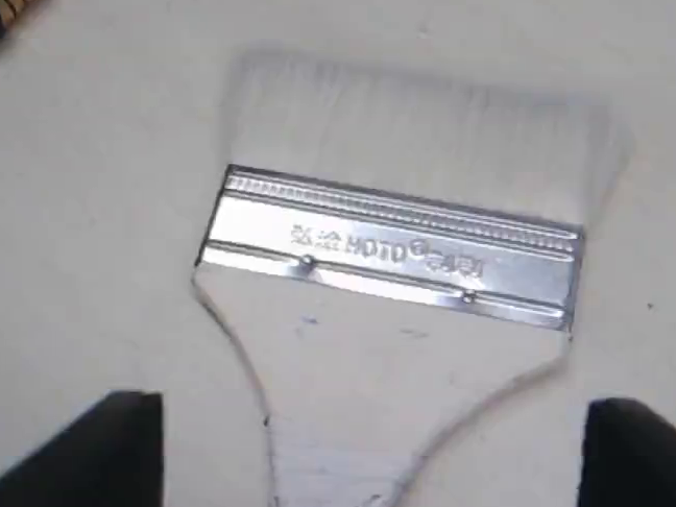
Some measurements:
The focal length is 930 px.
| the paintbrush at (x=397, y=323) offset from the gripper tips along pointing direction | 10.6cm |
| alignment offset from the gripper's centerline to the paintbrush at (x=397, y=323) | right: 0.7cm and down: 3.1cm |
